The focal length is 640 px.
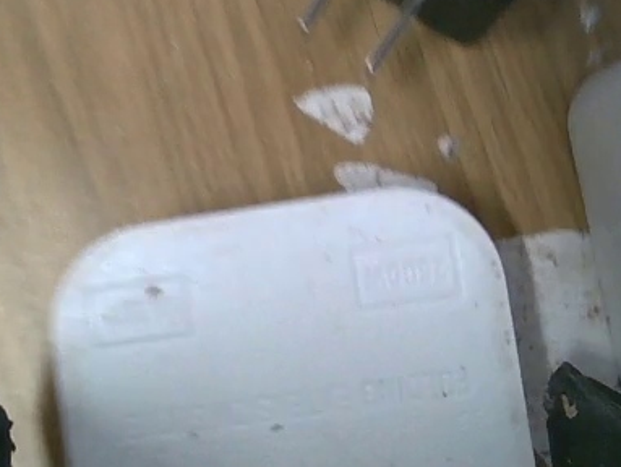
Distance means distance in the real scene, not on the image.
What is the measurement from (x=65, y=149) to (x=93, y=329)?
3.4 cm

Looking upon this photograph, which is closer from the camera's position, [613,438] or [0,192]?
[613,438]

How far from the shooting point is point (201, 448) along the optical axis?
8.9 cm

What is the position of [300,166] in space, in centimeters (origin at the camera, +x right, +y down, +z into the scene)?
(-0.2, -1.1, 10.5)

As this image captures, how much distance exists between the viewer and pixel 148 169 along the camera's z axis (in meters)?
0.105

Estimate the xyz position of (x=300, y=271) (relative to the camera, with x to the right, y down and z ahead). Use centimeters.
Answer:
(-0.1, 0.5, 8.9)

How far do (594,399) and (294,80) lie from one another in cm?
6.5

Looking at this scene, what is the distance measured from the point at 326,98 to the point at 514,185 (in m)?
0.034

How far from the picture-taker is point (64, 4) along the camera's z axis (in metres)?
0.105

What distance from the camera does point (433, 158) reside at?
0.105m

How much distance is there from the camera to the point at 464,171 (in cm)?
10.6

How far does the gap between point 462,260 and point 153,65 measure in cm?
6.0

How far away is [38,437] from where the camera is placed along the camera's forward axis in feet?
0.347

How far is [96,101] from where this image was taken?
0.345 feet

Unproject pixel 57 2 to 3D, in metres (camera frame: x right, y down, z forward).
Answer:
(-0.044, -0.040, 0.105)

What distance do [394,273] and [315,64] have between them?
0.039 meters

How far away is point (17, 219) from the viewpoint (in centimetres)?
10.5

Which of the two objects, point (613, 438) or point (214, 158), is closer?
point (613, 438)

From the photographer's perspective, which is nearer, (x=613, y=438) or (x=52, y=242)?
(x=613, y=438)

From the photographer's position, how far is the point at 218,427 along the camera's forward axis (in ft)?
0.293

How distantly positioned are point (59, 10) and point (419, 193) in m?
0.069
